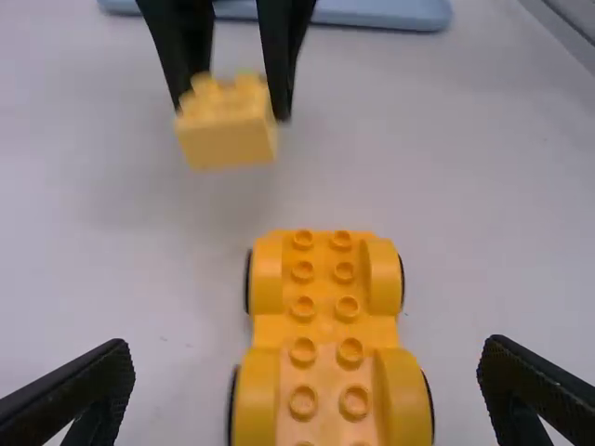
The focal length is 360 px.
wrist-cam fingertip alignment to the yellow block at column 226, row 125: 3 cm left; 5 cm up
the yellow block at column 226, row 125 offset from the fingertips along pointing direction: 6 cm
